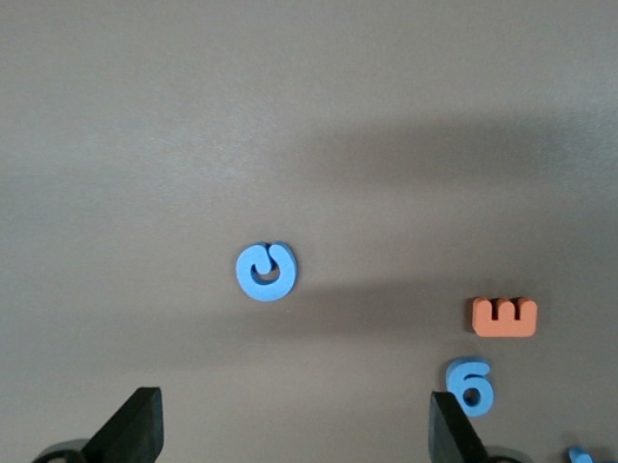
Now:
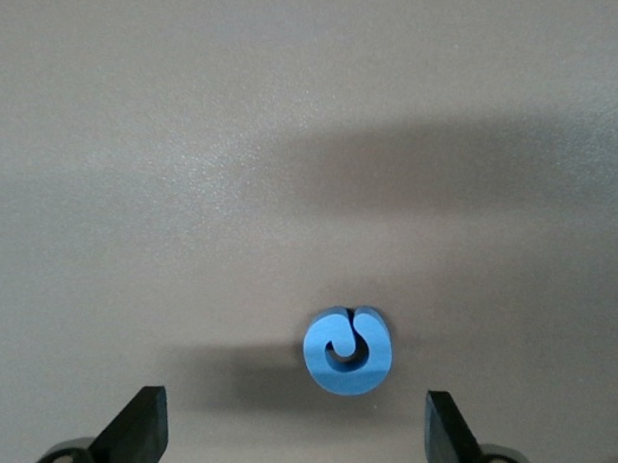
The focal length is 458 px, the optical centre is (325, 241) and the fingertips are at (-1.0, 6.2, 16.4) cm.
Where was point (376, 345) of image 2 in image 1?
[284, 266]
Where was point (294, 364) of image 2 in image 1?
[230, 281]
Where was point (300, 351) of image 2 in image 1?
[234, 271]
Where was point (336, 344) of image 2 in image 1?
[257, 265]
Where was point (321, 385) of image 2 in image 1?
[248, 294]
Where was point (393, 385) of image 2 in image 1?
[298, 295]
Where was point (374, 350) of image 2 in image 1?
[283, 270]
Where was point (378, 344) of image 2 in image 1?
[285, 266]
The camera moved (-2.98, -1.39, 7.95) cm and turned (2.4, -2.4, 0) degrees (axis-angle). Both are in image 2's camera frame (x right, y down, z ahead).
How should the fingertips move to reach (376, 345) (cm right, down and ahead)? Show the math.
Same point in image 1: (284, 266)
Lens distortion: small
Corrected for the turn = (284, 266) rotated by (-2.4, 2.4, 0) degrees = (303, 285)
Disparity in x = 303 - 376 = -73 px
Pixels from centre = 303 - 325 = -22 px
Depth = (focal length · move right - pixels from centre · move ahead) / disparity = (458 · (-2.98) - (-22) · 7.95) / (-73) = (-1364.84 - (-174.9)) / (-73) = -1189.94 / (-73) = 16.3 cm
Right of the camera = (x - centre x) · depth / focal length = (376 - 325) · 16.3 / 458 = 1.8 cm
Down from the camera = (y - centre y) · depth / focal length = (345 - 241) · 16.3 / 458 = 3.7 cm
Offset = (right, down, depth) - fingertips = (1.8, 3.7, 16.3) - (-1.0, 6.2, 16.4) = (2.8, -2.5, -0.1) cm
Would closing now pinch that exact spot? no
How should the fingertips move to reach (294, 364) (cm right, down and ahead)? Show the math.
Same point in image 1: (230, 281)
Lens distortion: small
Corrected for the turn = (230, 281) rotated by (-2.4, 2.4, 0) degrees = (249, 300)
Disparity in y = 300 - 364 = -64 px
Pixels from centre = 300 - 241 = 59 px
Depth = (focal length · move down - pixels from centre · move ahead) / disparity = (458 · (-1.39) - 59 · 7.95) / (-64) = (-636.62 - 469.05) / (-64) = -1105.67 / (-64) = 17.3 cm
Right of the camera = (x - centre x) · depth / focal length = (294 - 325) · 17.3 / 458 = -1.2 cm
Down from the camera = (y - centre y) · depth / focal length = (364 - 241) · 17.3 / 458 = 4.6 cm
Offset = (right, down, depth) - fingertips = (-1.2, 4.6, 17.3) - (-1.0, 6.2, 16.4) = (-0.2, -1.6, 0.9) cm
Would closing now pinch that exact spot? maybe
